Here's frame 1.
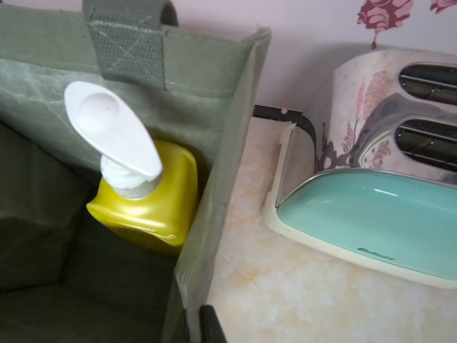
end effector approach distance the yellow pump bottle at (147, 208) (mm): 75
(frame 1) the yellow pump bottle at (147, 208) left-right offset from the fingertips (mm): left: 36
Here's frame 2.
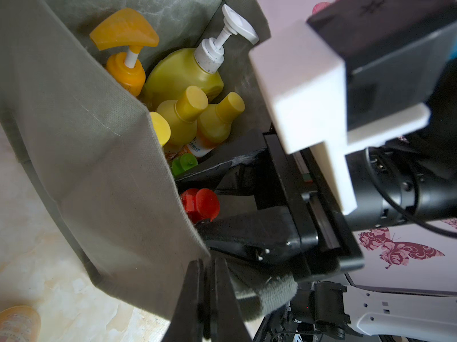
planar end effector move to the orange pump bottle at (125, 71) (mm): left: 72; up: 80
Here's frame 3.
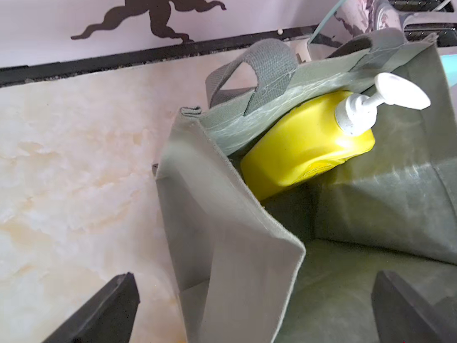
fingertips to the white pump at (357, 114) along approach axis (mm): 179
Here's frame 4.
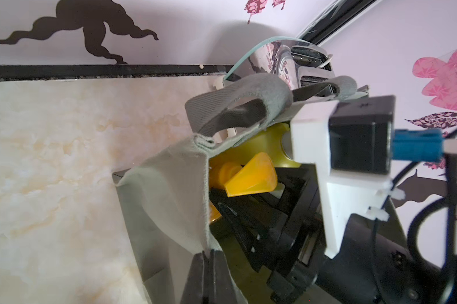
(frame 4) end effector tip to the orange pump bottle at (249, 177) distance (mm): 86
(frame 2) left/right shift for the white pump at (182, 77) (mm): left: 28
